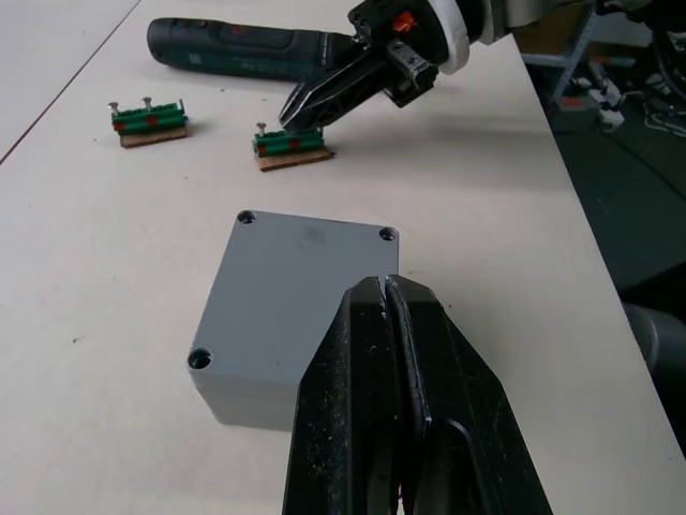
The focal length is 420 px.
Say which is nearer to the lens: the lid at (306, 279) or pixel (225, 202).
The lid at (306, 279).
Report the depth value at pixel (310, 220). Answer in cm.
About 18.1 centimeters.
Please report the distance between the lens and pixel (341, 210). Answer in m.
About 0.258 meters.
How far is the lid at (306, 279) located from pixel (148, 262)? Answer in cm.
About 11.0 centimeters.
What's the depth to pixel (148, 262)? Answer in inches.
About 8.9 inches.
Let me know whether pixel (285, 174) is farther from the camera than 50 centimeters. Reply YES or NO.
NO.
